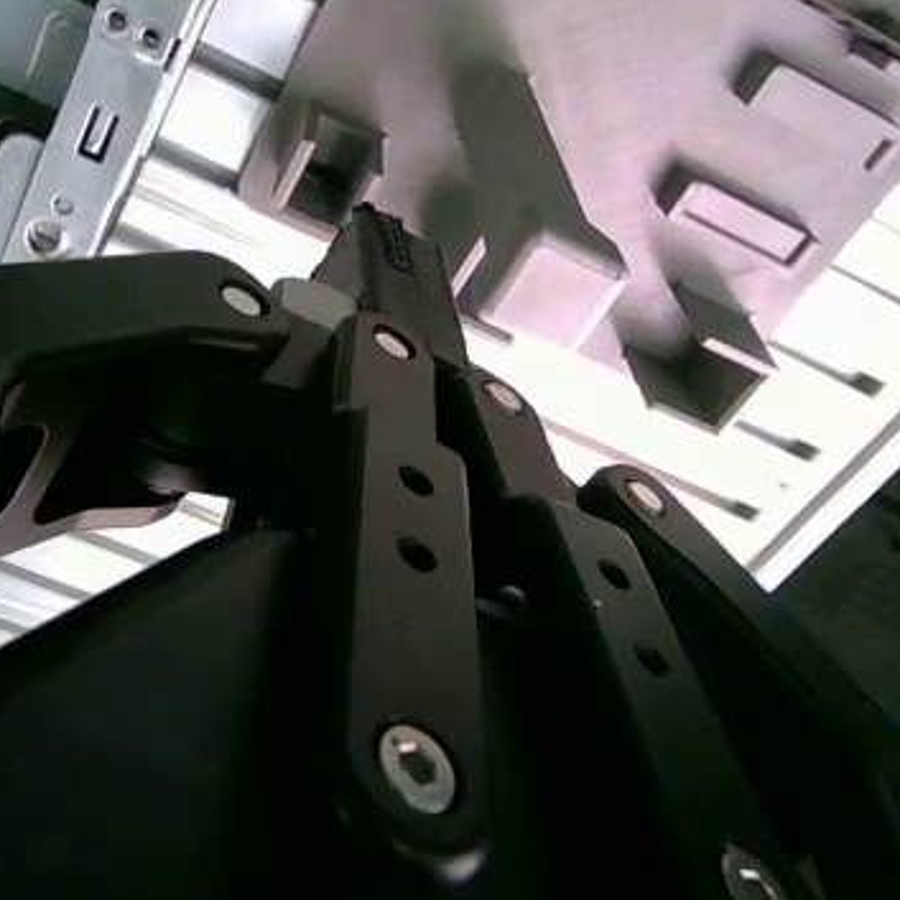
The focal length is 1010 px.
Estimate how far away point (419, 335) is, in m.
0.12
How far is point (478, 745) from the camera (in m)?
0.07
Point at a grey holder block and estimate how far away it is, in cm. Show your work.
Position in the image: (704, 383)
Endpoints: (663, 409), (737, 311)
Apparent size = √((737 − 663)² + (409 − 311)²) = 123 px
Real size ≈ 4.7 cm
Distance = focal length × real size ÷ apparent size = 1010 × 4.7 ÷ 123 = 38.6 cm
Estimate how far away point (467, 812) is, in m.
0.06
